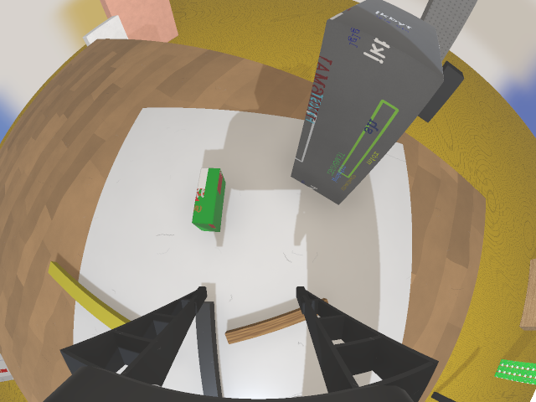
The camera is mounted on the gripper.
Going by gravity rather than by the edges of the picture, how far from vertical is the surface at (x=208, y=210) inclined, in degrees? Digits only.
90
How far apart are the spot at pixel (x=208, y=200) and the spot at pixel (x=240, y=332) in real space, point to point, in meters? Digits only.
0.120
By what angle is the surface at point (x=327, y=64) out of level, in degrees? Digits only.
90
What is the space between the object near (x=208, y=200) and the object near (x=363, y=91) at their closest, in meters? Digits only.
0.068
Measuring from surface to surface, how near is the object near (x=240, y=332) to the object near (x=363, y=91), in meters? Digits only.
0.095
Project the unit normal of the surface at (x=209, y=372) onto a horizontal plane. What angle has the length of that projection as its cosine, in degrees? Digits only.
89
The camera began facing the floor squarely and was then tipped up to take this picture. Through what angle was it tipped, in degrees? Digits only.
20
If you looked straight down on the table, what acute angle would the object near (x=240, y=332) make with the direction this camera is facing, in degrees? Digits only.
68
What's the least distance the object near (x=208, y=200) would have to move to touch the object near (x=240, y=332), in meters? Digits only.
0.093
